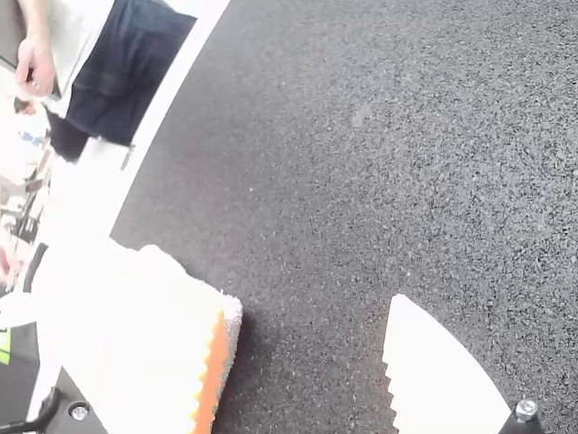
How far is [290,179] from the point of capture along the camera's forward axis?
30.6 centimetres

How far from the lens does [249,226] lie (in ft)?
1.063

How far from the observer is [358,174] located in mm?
255

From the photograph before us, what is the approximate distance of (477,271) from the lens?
17.4 centimetres

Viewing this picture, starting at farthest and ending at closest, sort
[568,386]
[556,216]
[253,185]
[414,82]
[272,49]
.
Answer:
1. [272,49]
2. [253,185]
3. [414,82]
4. [556,216]
5. [568,386]

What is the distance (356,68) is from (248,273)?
0.463ft

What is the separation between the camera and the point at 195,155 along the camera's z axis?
45.8 centimetres

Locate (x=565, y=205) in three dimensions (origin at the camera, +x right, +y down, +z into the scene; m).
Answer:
(0.096, -0.004, 0.152)

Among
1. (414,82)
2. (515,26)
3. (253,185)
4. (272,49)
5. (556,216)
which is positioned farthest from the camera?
(272,49)

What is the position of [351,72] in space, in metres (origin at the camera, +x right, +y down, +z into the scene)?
(0.038, -0.088, 0.298)

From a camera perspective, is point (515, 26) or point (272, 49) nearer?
point (515, 26)

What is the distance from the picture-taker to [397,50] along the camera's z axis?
27.0 centimetres

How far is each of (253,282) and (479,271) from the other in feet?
0.496

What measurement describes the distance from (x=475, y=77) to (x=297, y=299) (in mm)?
140

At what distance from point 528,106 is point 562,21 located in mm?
49

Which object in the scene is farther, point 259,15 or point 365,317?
point 259,15

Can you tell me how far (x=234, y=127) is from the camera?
0.410 metres

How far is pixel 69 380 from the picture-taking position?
547mm

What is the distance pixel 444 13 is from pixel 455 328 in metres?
0.173

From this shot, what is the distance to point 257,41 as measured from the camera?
1.505 feet

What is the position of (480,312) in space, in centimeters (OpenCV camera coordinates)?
(6.8, 3.4, 16.6)

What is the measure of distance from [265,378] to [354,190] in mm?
105

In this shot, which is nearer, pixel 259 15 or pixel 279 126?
pixel 279 126
